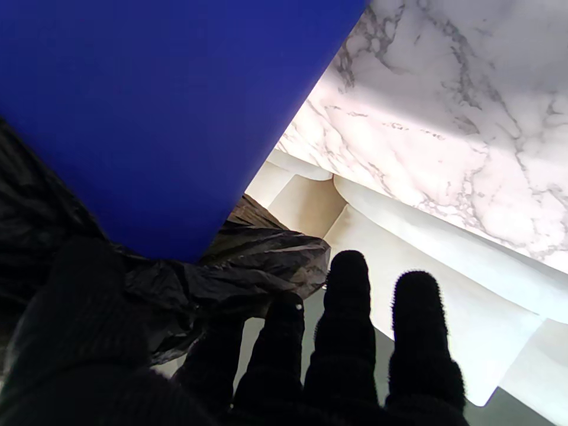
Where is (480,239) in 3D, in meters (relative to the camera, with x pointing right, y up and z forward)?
(0.266, -0.037, 0.460)

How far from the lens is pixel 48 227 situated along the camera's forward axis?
8.5 centimetres

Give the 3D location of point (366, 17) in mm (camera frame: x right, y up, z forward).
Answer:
(55, 131, 228)

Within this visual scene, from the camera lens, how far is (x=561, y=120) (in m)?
0.206

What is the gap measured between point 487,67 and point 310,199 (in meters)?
0.413

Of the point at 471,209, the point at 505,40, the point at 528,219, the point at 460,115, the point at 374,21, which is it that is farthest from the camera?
the point at 471,209

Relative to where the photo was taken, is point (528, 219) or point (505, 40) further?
point (528, 219)

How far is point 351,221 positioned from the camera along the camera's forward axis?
0.569 metres

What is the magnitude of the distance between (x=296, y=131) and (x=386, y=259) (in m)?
0.250

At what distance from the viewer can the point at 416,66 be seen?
9.34 inches

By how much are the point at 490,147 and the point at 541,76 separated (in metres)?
0.072

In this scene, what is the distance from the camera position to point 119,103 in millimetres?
96

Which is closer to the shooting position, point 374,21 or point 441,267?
point 374,21

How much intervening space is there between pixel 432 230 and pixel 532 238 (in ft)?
0.559

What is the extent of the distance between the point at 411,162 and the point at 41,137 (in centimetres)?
31.7

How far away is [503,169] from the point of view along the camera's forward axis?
0.268 metres

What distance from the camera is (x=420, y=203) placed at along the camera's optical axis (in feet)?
1.290

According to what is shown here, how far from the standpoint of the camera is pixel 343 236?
55.9 cm

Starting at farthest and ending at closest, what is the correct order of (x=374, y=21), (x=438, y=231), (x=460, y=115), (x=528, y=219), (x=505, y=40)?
(x=438, y=231), (x=528, y=219), (x=460, y=115), (x=374, y=21), (x=505, y=40)

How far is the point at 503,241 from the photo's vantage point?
13.95 inches

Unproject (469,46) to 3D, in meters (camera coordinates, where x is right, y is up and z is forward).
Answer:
(0.108, 0.097, 0.202)

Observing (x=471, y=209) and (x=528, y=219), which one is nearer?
(x=528, y=219)

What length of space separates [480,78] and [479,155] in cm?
7.5
